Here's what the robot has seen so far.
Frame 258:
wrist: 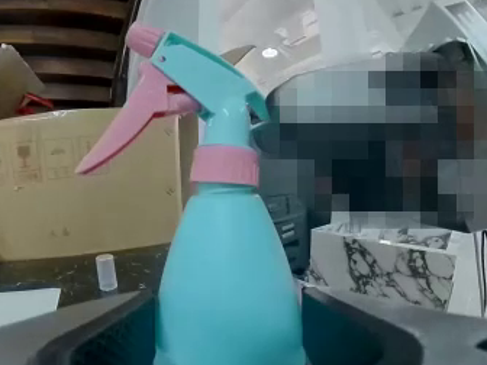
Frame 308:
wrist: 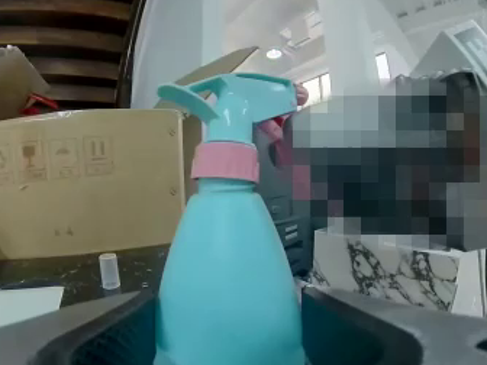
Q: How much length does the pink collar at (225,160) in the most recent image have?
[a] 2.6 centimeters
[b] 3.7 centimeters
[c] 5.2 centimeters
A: a
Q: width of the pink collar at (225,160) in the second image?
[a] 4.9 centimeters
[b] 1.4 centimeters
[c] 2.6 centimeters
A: b
